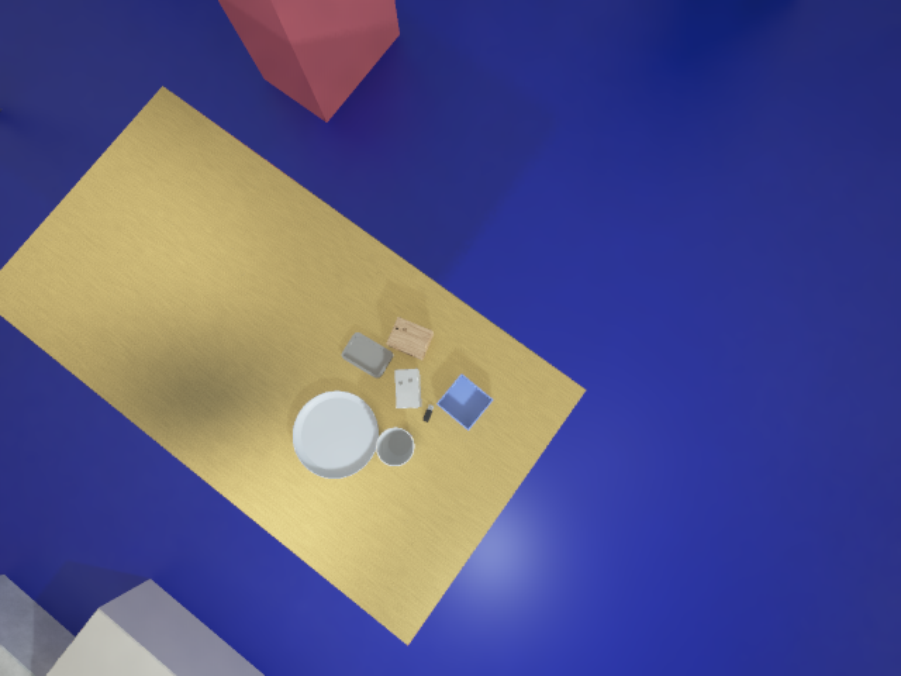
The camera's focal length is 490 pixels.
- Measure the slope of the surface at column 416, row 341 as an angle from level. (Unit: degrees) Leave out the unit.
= 0
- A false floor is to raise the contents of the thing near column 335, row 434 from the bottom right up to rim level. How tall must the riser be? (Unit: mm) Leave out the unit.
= 16
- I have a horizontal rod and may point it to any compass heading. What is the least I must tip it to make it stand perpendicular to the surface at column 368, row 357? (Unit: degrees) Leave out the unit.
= 90
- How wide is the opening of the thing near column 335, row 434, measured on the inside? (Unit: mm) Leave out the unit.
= 199
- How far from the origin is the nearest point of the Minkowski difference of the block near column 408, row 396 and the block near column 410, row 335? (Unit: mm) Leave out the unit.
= 26
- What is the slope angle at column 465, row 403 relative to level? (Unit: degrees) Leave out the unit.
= 0
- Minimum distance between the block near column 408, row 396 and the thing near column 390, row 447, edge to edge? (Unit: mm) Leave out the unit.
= 42
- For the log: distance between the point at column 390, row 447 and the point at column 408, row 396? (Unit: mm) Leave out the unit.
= 145
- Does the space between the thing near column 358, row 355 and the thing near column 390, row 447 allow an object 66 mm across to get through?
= Yes
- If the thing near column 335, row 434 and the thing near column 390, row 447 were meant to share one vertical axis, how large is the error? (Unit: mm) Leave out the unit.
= 150
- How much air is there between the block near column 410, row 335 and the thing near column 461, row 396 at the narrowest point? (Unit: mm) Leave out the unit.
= 94
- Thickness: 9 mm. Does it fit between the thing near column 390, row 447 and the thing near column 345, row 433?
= Yes
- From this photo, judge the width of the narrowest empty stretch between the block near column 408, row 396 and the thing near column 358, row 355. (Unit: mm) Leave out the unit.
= 29
